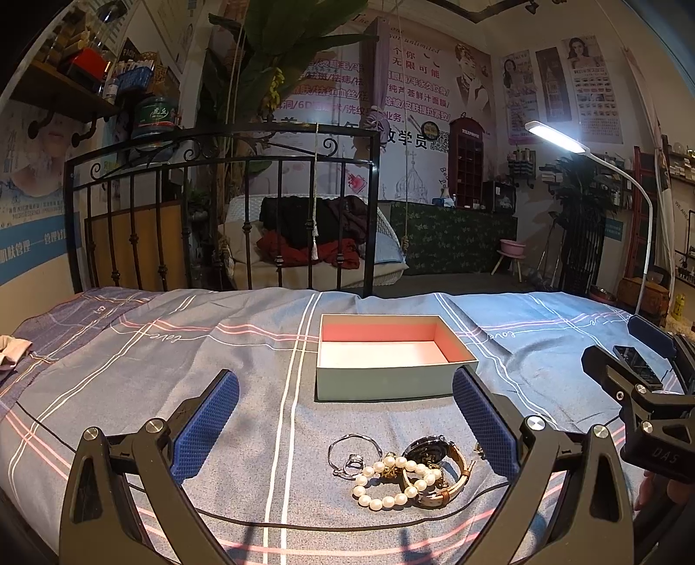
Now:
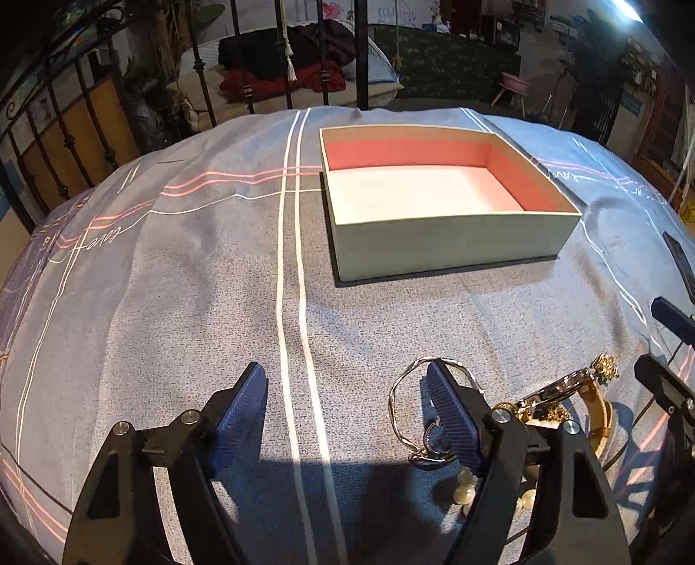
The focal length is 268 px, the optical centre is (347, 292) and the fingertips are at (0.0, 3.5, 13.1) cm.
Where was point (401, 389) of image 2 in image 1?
[337, 445]
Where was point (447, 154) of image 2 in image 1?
[406, 334]
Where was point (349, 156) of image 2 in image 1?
[337, 334]
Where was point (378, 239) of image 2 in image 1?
[336, 378]
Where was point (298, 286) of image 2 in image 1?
[294, 395]
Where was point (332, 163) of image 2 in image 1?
[325, 338]
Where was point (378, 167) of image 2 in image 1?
[355, 342]
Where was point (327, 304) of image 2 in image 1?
[307, 406]
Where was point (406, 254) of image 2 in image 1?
[352, 388]
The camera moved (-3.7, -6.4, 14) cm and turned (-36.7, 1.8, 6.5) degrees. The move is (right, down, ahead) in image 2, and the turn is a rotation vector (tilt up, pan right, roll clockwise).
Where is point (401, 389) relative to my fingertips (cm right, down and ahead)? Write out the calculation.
Match in image 1: (337, 445)
Lens distortion: too large to triangulate
Estimated depth ≈ 12.4 cm
Right of the camera ≈ 2.7 cm
Down from the camera ≈ 4.7 cm
From the fingertips = (right, down, depth) - fingertips = (2.7, 4.7, 12.4) - (0.0, 3.5, 13.1) = (2.7, 1.2, -0.7) cm
Would the fingertips close on that exact spot? maybe
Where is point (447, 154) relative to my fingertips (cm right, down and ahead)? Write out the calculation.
Match in image 1: (406, 334)
Lens distortion: too large to triangulate
Estimated depth ≈ 24.8 cm
Right of the camera ≈ 10.9 cm
Down from the camera ≈ -15.0 cm
From the fingertips = (right, down, depth) - fingertips = (10.9, -15.0, 24.8) - (0.0, 3.5, 13.1) = (10.9, -18.5, 11.7) cm
Would the fingertips close on that exact spot? no
